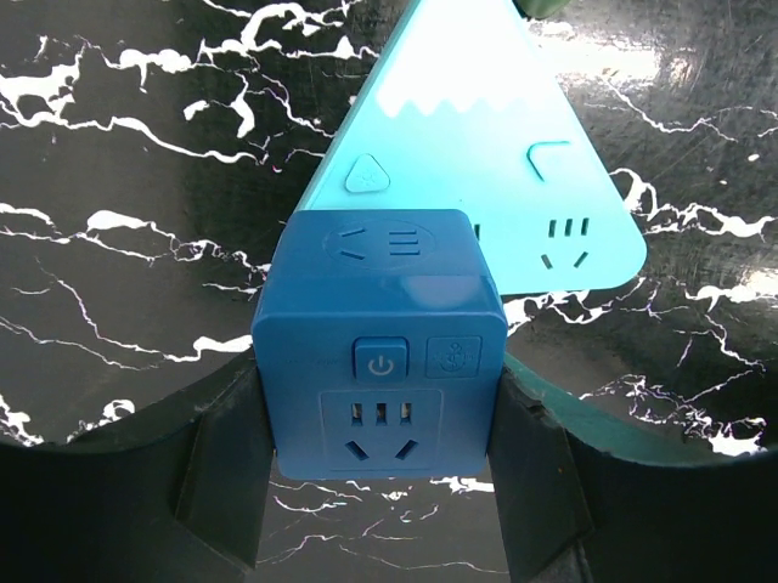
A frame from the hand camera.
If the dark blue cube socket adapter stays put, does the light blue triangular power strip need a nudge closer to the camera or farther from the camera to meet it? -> Closer.
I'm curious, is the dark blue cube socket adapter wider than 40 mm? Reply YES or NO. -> YES.
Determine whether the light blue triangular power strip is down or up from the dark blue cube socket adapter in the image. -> Up.
